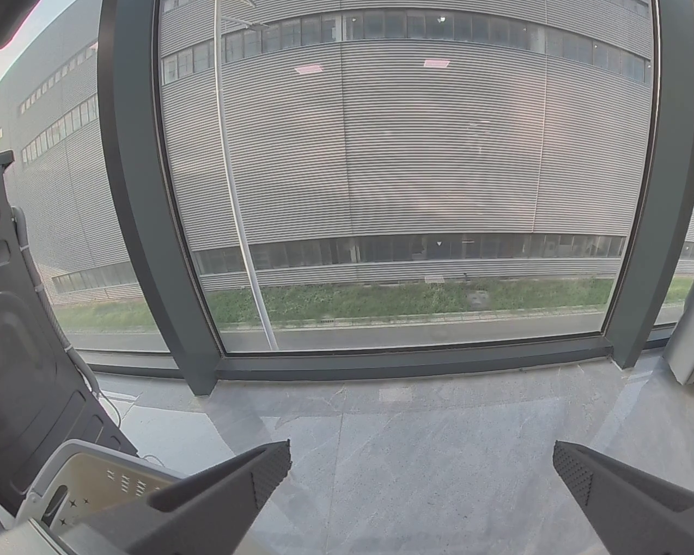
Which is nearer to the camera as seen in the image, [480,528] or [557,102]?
[480,528]

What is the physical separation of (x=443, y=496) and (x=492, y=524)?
0.401 ft

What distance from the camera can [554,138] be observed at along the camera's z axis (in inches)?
22.84

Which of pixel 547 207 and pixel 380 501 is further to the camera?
pixel 547 207

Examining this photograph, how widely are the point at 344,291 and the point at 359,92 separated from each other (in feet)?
1.75

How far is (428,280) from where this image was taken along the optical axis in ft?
2.62

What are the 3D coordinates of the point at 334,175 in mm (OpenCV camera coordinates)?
(-38, -259, 717)

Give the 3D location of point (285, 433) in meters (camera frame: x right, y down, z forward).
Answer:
(-0.184, 0.419, 0.722)

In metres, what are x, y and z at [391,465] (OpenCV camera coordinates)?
(0.088, 0.445, 0.583)

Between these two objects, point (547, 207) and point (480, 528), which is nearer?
point (480, 528)

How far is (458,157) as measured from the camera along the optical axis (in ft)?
2.13

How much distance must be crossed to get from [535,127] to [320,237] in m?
0.65

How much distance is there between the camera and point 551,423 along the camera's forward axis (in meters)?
0.57

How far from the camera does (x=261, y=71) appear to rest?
0.63m

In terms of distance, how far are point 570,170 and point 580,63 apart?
11.97 inches

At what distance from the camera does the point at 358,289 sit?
84.0cm

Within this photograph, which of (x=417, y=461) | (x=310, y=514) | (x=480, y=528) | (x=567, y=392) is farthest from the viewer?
(x=567, y=392)

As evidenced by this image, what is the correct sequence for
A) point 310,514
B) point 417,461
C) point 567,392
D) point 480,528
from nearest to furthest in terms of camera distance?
point 480,528 → point 310,514 → point 417,461 → point 567,392

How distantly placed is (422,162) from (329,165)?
23.1 centimetres

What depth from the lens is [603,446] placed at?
1.486ft

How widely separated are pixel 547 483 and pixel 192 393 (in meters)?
1.10

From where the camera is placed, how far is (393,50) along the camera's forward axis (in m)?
0.57

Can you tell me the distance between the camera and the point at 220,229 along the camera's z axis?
0.82 m
